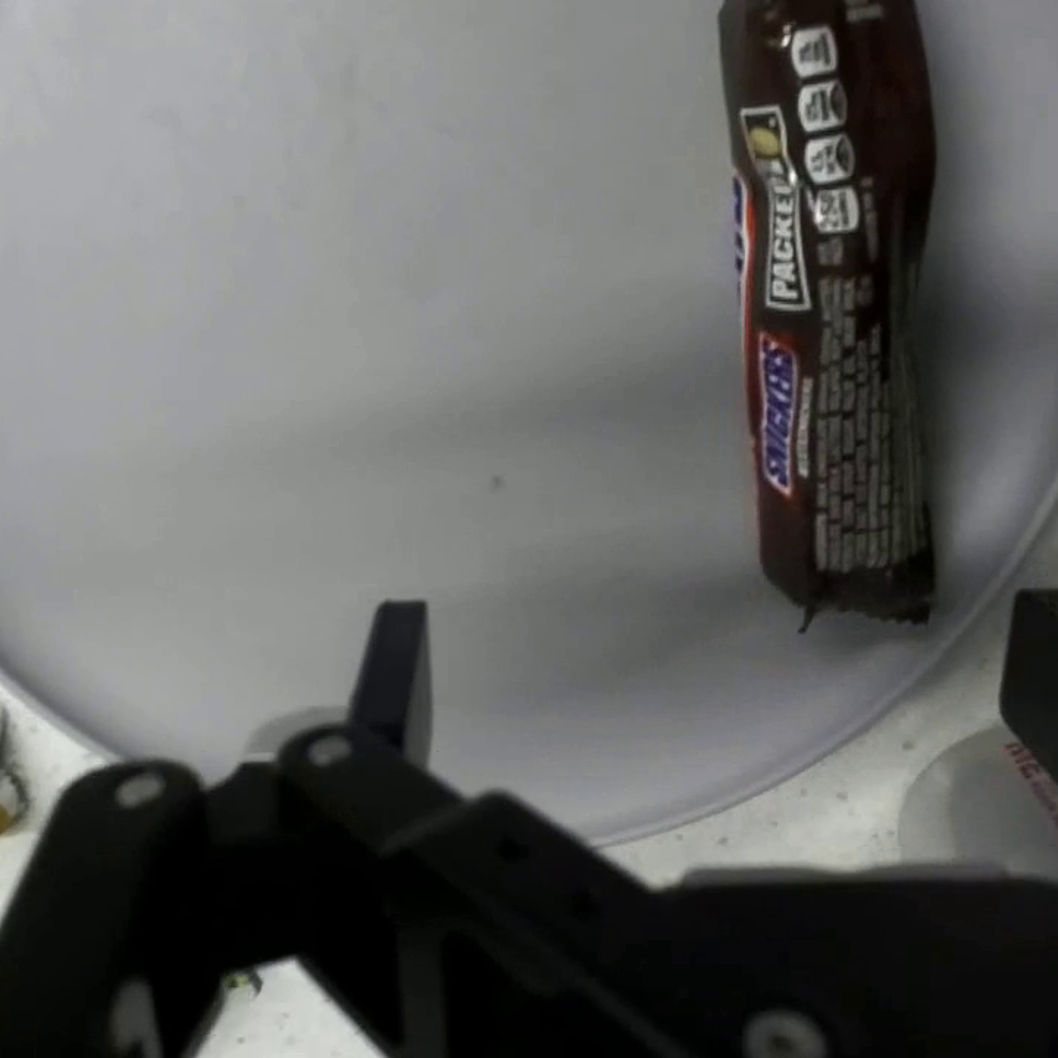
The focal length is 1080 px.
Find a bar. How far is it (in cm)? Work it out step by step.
Location: (830, 324)
Edges: (741, 318), (908, 306)
Span in pixels = sqrt((908 - 741)**2 + (318 - 306)**2) = 167 px
Physical span ~ 2.9 cm
Depth = focal length * physical span / span in pixels = 1080 * 2.9 / 167 = 18.8 cm
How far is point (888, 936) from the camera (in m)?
0.091
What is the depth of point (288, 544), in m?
0.242
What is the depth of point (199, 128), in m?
0.212
